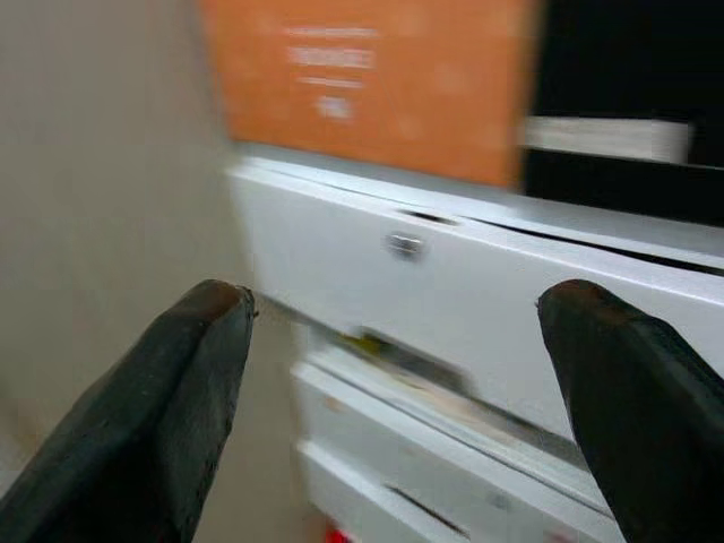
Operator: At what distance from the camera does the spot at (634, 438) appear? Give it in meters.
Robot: About 0.070 m.
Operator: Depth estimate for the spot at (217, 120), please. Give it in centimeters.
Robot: About 40.4 cm.
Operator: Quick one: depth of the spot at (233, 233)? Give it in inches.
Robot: About 17.8 in.
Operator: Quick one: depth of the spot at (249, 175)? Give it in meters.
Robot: About 0.393 m.
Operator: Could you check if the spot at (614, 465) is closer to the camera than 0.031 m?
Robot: Nope.
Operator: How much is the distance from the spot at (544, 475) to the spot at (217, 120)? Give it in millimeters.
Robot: About 426 mm.
